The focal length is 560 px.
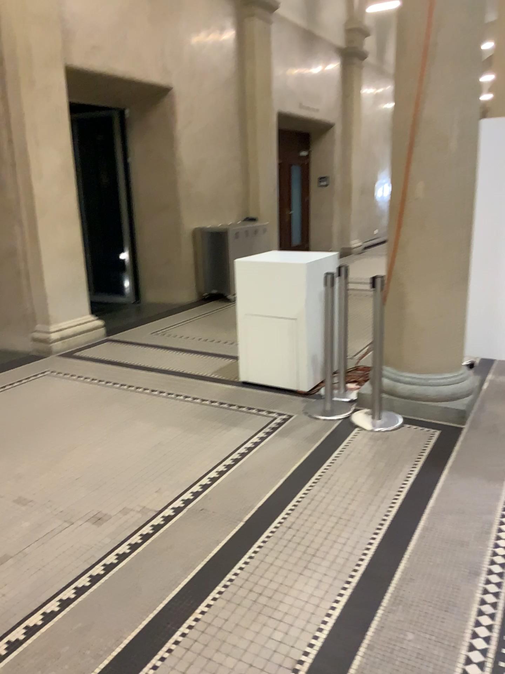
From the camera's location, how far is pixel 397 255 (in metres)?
3.56

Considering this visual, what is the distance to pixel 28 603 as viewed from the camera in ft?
6.90

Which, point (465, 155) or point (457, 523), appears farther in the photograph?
point (465, 155)

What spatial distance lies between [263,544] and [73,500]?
101 centimetres

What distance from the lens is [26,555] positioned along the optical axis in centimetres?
239

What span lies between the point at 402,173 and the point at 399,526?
2134 millimetres

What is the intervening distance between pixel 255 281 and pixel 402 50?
5.94ft

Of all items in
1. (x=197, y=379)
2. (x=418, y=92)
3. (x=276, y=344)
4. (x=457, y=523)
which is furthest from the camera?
(x=197, y=379)

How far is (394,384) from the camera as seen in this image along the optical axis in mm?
3744

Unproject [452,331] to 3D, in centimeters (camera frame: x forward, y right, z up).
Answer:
(367, 132, -1)

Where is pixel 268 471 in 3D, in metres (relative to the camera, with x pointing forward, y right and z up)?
(3.04, 0.09, -0.77)

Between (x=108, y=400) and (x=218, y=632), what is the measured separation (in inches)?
94.7

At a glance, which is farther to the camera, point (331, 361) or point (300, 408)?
point (331, 361)

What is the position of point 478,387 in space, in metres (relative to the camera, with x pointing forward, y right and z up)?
(3.88, 1.58, -0.40)

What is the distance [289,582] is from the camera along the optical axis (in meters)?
2.19

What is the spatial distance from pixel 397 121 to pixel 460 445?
6.75 ft

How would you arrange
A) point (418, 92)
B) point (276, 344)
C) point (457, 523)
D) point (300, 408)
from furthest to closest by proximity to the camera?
point (276, 344) → point (300, 408) → point (418, 92) → point (457, 523)

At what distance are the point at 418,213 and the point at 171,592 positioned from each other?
2554mm

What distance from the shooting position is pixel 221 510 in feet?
8.81

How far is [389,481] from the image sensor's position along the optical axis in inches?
114

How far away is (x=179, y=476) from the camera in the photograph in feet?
9.87

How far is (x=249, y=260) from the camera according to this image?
4219 millimetres

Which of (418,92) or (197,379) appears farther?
(197,379)
